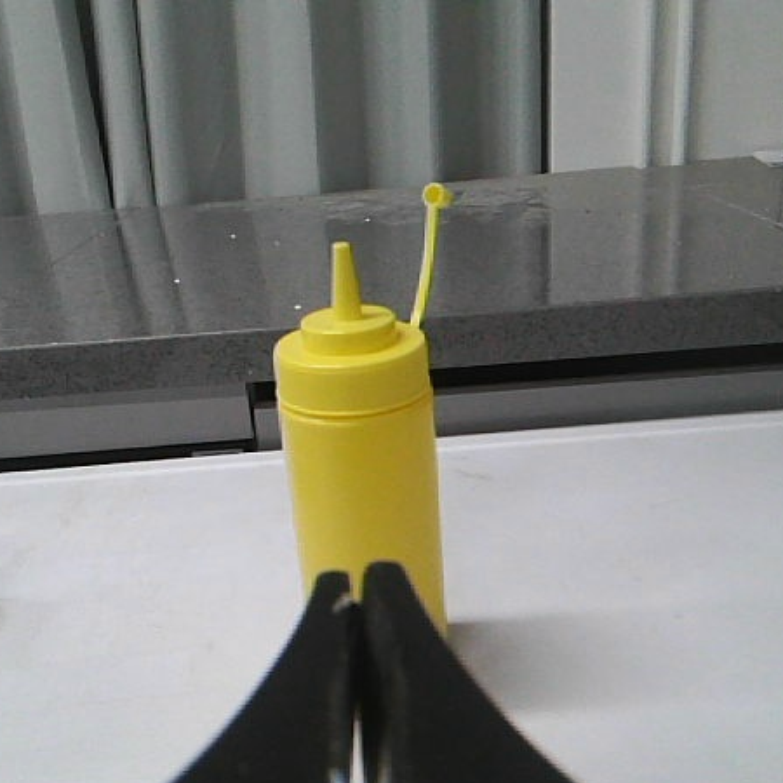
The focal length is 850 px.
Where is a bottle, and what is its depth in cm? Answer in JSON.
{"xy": [354, 366], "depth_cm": 31.2}
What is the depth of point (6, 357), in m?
0.60
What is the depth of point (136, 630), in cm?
44.9
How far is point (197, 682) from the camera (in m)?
0.41
